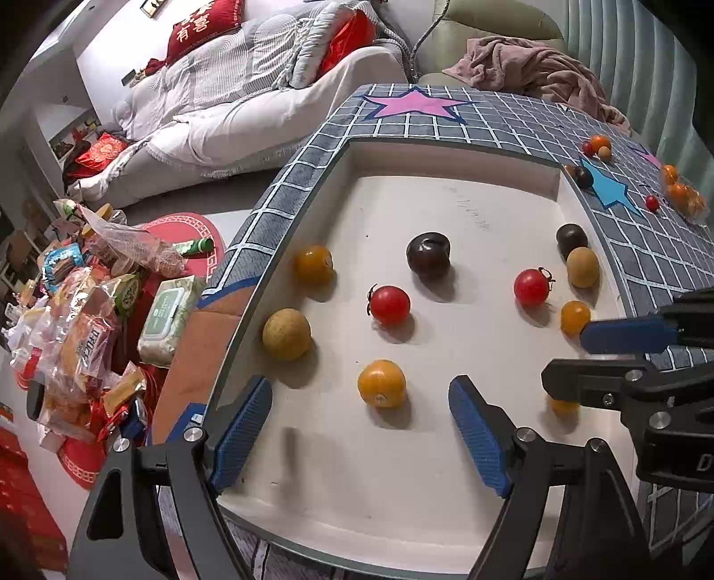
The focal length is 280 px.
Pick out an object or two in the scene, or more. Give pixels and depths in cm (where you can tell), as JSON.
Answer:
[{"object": "white tray", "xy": [446, 165], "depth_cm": 22.1}, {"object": "orange tomato", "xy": [382, 384], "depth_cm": 11.3}, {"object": "blue star", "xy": [609, 190]}, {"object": "dark plum", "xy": [429, 257], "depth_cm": 14.8}]

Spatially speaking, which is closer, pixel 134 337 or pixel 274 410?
pixel 274 410

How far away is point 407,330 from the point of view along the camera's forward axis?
14.7 centimetres

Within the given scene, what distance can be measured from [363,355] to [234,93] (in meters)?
1.772

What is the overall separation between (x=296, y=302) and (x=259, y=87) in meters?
1.630

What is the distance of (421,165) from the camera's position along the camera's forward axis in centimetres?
22.7

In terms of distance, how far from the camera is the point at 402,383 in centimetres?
11.6

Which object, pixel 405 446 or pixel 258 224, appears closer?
pixel 405 446

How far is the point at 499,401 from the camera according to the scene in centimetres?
11.9

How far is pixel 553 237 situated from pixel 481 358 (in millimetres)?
128

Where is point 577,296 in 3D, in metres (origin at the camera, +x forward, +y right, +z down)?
(0.143, 0.147, -0.006)

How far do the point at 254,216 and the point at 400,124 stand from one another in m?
0.249

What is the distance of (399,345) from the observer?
0.143m

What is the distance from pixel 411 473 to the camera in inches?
4.23

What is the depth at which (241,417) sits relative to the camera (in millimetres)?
82

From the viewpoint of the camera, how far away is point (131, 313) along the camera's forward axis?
1.171ft

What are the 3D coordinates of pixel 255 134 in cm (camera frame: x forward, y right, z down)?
(90.2, -42.2, -69.4)

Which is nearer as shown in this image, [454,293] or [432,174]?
[454,293]
